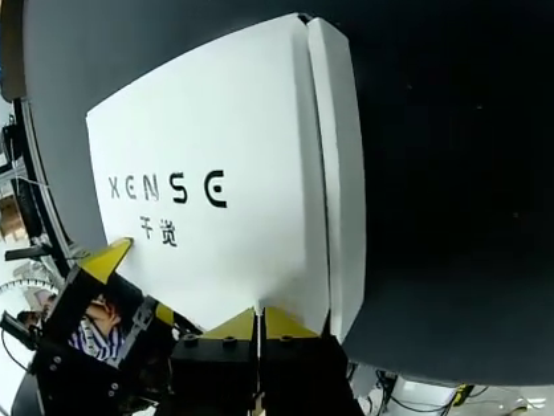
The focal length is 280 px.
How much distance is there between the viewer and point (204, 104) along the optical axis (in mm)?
95

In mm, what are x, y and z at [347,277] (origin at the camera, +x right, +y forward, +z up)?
(28, 106, -27)

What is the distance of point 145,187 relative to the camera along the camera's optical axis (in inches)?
5.17

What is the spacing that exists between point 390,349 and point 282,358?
0.377 feet

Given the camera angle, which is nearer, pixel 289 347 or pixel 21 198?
pixel 289 347

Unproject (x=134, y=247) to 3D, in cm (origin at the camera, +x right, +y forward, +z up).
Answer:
(-9.0, 15.9, -2.4)

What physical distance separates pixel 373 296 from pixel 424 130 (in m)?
0.09

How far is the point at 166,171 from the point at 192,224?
0.03m

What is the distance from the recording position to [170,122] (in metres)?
0.11

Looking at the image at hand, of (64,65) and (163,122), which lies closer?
(163,122)

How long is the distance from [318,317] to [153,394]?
0.17 metres

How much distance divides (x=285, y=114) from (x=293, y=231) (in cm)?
3.7

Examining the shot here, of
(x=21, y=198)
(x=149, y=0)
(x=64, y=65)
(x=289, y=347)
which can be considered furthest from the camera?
(x=21, y=198)

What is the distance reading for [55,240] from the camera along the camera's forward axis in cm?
99.1

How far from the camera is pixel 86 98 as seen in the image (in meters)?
0.25

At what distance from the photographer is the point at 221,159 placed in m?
0.10

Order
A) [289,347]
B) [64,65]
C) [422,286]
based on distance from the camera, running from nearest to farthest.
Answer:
1. [289,347]
2. [422,286]
3. [64,65]

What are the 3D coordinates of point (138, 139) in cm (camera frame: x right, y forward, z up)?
(-6.9, 12.5, 3.5)

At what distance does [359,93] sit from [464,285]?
0.342 feet

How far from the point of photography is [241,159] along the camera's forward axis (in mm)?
93

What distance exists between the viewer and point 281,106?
0.08 m

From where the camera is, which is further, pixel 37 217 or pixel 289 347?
pixel 37 217

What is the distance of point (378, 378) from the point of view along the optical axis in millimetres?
910
